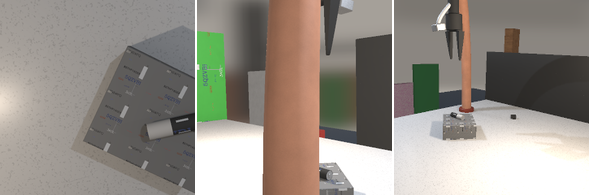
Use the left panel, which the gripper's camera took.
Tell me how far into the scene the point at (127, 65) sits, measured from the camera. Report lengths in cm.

36.1 centimetres

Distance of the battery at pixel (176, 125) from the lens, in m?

0.343 metres

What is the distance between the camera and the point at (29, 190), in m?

0.481 metres

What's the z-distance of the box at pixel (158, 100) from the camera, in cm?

36.2 centimetres

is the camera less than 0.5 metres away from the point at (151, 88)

yes

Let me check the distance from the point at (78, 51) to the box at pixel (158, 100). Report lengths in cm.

14.0 centimetres

